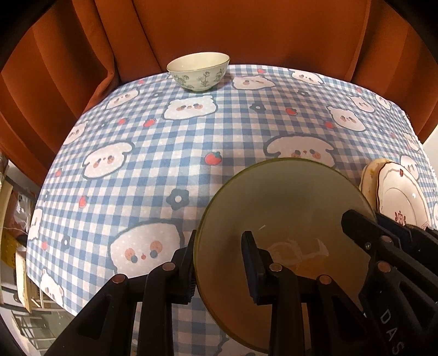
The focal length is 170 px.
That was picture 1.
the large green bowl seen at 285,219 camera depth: 5in.
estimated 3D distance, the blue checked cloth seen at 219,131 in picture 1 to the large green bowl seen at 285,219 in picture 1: 7in.
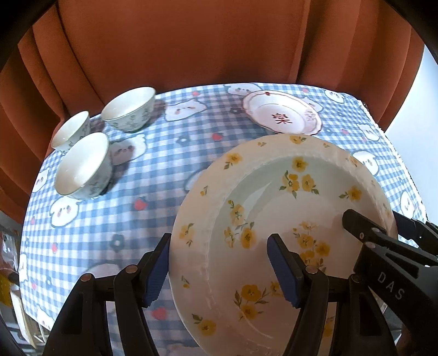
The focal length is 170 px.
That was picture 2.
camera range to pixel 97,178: 8in.
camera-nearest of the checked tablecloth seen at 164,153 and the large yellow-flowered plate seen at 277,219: The large yellow-flowered plate.
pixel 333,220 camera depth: 5in.
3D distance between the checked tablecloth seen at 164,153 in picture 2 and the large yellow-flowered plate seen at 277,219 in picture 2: 9in.
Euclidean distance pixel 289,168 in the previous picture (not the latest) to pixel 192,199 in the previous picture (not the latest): 5in.
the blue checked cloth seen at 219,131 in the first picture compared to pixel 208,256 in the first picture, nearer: Pixel 208,256 in the first picture.
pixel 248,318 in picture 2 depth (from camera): 4in.
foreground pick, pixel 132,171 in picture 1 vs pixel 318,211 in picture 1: Pixel 318,211 in picture 1.
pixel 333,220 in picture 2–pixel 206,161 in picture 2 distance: 8in.
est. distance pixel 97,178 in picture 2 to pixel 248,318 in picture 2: 10in.
